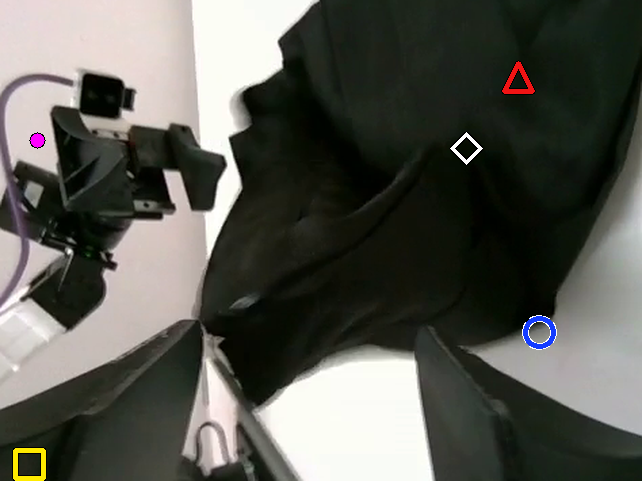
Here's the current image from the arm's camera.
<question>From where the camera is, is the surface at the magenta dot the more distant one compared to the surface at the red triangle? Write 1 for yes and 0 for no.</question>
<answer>1</answer>
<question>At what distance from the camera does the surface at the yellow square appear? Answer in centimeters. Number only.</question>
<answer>6.3</answer>
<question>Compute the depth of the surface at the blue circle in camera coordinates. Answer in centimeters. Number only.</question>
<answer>24.8</answer>
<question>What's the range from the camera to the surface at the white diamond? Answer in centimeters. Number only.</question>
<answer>25.7</answer>
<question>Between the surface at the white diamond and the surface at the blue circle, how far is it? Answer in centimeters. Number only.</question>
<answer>9.5</answer>
